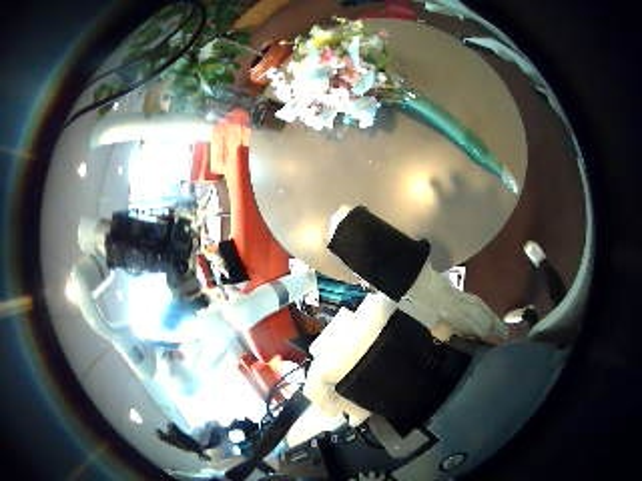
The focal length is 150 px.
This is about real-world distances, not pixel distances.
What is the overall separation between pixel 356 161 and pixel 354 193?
7.5 cm

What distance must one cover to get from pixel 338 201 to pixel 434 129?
0.27 metres

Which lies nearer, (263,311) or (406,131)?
(406,131)

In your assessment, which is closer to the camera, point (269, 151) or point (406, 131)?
point (406, 131)

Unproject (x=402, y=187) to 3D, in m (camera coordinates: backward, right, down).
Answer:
(-0.269, 0.172, -0.099)

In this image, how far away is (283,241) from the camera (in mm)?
530

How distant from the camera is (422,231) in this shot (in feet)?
0.84

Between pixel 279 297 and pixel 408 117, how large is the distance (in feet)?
1.90

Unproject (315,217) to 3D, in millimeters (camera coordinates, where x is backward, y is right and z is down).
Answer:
(-420, 0, -54)

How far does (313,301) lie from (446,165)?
0.59 metres

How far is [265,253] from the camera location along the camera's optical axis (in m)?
1.20

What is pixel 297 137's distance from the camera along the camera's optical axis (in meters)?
0.41

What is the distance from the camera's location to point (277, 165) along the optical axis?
0.49m

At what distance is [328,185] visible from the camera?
379mm

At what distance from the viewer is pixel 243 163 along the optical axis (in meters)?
0.97

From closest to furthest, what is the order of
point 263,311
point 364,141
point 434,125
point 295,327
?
point 434,125, point 364,141, point 263,311, point 295,327

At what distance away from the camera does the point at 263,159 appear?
53.7cm

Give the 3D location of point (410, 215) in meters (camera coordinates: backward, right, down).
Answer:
(-0.269, 0.187, -0.042)

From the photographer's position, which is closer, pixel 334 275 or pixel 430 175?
pixel 430 175

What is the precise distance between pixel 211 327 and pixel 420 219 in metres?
0.59

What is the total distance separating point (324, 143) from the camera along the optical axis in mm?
361

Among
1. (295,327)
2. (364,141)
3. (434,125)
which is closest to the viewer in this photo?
(434,125)

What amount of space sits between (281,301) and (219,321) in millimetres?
201
